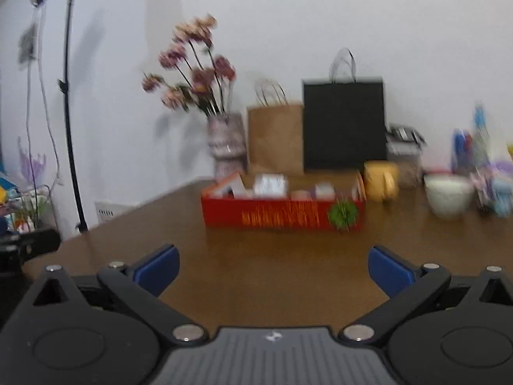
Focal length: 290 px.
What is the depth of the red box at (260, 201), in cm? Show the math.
Real size ≈ 32.8 cm
Opposite edges: (201, 201), (365, 201)
Size in pixels = 365 − 201 = 164 px
Depth = focal length × real size / size in pixels = 290 × 32.8 / 164 = 58.0 cm
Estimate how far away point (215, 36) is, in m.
1.022
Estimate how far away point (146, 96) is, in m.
1.174
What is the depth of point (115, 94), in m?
1.227
